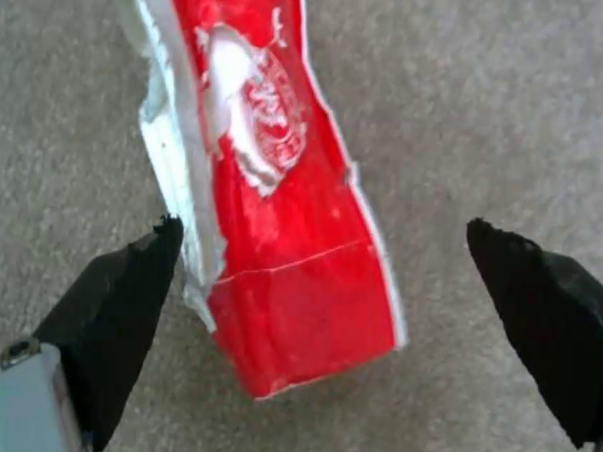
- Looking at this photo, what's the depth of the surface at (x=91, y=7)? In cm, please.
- 15.7 cm
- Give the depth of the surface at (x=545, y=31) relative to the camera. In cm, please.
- 20.4 cm
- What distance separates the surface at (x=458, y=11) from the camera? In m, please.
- 0.193 m
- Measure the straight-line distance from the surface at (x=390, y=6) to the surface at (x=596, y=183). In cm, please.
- 14.2 cm
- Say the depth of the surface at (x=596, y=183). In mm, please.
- 201 mm
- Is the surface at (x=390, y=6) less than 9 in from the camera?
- Yes
